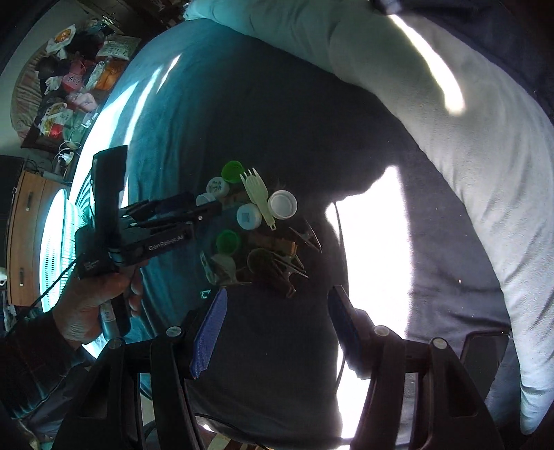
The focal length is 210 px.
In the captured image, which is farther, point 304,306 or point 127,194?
point 127,194

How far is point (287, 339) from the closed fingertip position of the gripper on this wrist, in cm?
10.9

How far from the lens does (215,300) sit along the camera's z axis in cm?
9.8

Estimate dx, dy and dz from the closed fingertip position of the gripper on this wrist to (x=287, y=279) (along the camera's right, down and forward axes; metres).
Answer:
(0.011, 0.010, 0.085)

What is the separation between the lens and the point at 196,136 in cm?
29.9

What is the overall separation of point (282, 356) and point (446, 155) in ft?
0.897

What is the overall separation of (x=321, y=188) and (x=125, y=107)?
0.696 metres

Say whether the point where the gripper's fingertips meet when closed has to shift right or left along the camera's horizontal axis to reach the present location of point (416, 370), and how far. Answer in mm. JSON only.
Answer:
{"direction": "right", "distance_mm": 51}

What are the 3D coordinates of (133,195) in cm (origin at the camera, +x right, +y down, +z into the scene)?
(-27.5, -7.5, 33.8)

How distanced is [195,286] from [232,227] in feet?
0.296

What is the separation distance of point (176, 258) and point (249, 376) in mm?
183

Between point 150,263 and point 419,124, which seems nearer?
point 419,124

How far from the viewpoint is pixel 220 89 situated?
0.998 feet

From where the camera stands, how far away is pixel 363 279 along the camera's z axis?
0.193 metres

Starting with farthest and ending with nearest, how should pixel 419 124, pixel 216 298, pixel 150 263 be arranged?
pixel 150 263 > pixel 419 124 > pixel 216 298

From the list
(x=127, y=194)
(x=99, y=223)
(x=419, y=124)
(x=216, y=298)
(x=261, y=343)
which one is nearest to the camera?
(x=216, y=298)

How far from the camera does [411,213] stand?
7.21 inches

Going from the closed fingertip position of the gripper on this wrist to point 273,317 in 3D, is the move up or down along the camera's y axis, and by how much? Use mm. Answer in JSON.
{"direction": "down", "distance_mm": 53}

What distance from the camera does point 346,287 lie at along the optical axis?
198 millimetres

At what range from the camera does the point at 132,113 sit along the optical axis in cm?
42.8

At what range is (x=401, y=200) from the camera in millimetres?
189

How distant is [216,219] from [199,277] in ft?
0.250

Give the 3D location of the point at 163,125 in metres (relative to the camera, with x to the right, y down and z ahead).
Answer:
(-0.226, -0.219, 0.344)

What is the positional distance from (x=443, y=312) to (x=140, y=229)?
0.299 metres

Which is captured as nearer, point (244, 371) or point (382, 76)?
point (382, 76)

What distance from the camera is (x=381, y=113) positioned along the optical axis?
20.6 cm

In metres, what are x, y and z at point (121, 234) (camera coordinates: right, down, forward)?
(-0.130, 0.000, 0.144)
